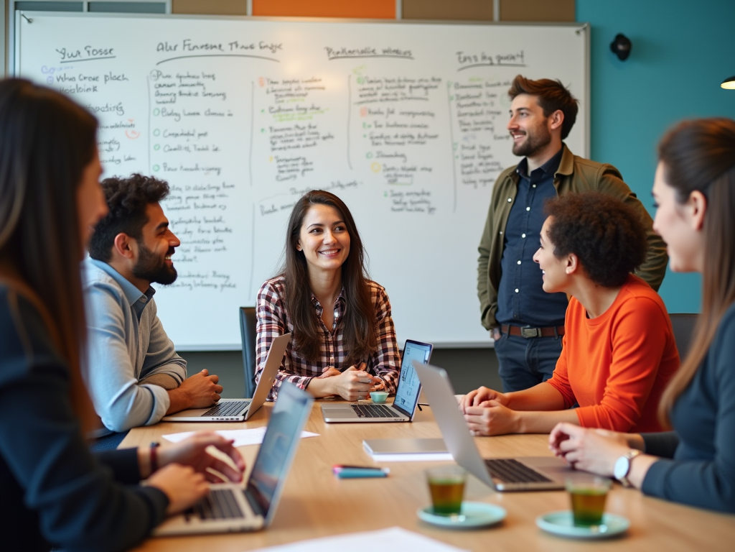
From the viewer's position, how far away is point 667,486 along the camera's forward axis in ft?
3.80

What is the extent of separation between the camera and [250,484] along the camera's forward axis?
48.3 inches

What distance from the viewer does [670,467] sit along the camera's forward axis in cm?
118

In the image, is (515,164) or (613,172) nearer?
(613,172)

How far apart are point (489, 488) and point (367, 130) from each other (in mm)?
2801

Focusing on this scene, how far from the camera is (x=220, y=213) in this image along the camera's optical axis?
372cm

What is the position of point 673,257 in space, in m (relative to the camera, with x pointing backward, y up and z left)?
(-1.32, 0.03, -0.57)

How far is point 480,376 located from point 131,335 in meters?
2.29

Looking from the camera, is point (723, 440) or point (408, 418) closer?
point (723, 440)

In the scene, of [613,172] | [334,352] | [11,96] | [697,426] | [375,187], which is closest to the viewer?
[11,96]

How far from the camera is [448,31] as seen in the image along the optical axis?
3818 millimetres

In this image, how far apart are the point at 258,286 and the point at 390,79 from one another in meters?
1.31

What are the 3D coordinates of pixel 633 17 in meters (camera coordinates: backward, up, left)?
(-3.93, 1.43, -1.48)

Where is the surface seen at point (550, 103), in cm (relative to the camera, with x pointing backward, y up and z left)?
(-316, 77, -82)

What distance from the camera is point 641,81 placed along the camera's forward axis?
13.0 ft

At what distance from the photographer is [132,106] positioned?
3.70 metres

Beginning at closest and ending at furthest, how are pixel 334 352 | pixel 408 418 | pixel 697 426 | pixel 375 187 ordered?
pixel 697 426, pixel 408 418, pixel 334 352, pixel 375 187

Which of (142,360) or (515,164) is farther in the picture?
(515,164)

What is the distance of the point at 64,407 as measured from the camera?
2.93 feet

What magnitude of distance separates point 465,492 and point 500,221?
6.99 feet

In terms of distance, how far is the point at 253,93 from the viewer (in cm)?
375

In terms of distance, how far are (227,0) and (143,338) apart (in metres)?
2.24

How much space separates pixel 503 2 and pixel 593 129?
2.80 ft
